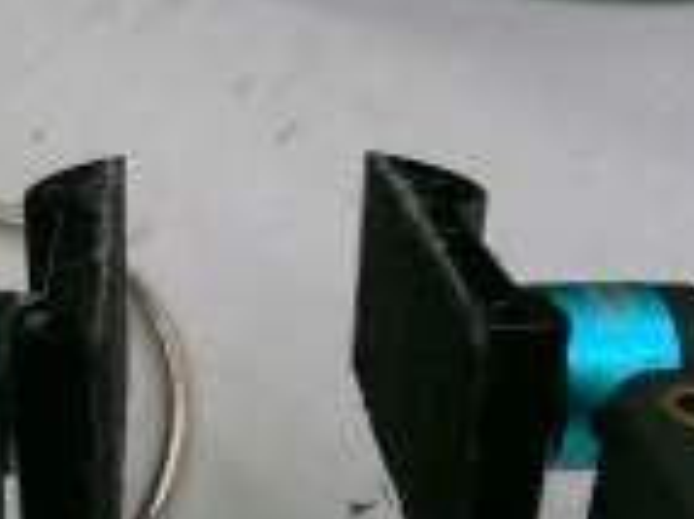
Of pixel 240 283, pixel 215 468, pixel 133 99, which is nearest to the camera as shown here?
pixel 215 468

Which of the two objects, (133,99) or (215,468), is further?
(133,99)

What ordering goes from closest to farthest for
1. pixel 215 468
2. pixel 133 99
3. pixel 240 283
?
pixel 215 468 < pixel 240 283 < pixel 133 99

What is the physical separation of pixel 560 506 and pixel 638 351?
5.4 centimetres

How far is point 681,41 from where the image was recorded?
20.2cm

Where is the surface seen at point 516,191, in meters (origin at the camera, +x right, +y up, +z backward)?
(0.026, 0.011, -0.179)

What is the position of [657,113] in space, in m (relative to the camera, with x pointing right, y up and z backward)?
(0.051, 0.024, -0.190)

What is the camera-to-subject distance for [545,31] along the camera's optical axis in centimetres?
20.3

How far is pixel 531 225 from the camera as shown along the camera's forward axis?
174 millimetres

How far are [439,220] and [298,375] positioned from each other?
2.48 inches

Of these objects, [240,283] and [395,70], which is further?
[395,70]

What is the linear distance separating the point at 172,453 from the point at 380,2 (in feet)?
0.34

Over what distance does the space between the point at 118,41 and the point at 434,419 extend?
0.14m

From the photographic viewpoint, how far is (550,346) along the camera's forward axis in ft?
0.27

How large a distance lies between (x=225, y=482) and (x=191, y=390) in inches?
0.63

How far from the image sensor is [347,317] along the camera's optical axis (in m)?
0.16

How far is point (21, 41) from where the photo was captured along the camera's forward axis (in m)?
0.20

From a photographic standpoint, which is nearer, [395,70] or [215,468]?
[215,468]

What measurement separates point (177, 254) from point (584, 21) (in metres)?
0.09

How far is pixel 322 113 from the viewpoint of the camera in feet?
0.62

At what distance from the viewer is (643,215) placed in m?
0.17

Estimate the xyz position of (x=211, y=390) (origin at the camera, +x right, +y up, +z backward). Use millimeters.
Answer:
(-20, -19, -153)

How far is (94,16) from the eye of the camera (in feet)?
0.68
